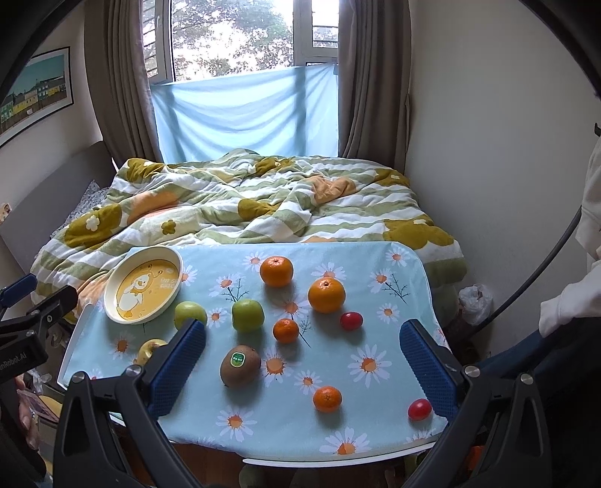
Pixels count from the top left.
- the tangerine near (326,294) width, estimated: 5.7 centimeters
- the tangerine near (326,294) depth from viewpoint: 33.8 centimeters
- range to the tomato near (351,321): 32.9 centimeters
